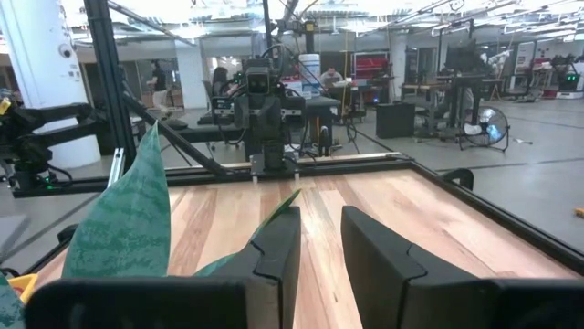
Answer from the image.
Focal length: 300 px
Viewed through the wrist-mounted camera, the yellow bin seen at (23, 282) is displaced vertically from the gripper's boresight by 17.2 centimeters down.
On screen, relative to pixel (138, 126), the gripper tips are lower.
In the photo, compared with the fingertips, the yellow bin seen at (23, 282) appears lower.
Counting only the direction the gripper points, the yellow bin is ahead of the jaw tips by 15.5 centimeters.
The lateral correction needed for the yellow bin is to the left.
